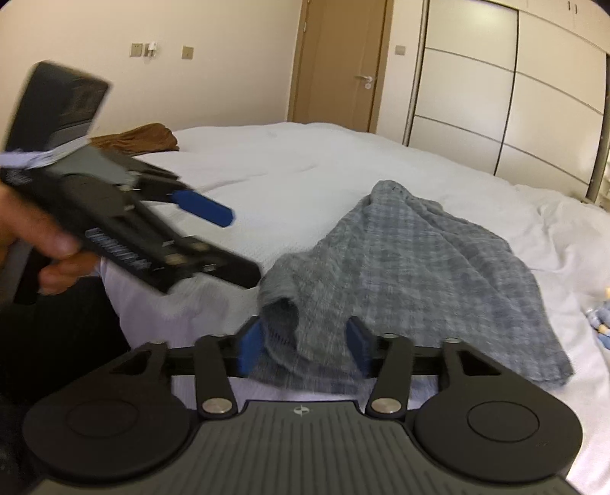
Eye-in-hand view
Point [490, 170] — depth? About 194 centimeters.
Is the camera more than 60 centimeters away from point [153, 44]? Yep.
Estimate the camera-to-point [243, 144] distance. About 76 centimeters.
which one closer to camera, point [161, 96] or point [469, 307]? Point [469, 307].
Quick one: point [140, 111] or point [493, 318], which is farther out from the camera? Point [140, 111].
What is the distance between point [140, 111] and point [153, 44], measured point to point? About 49 centimeters.
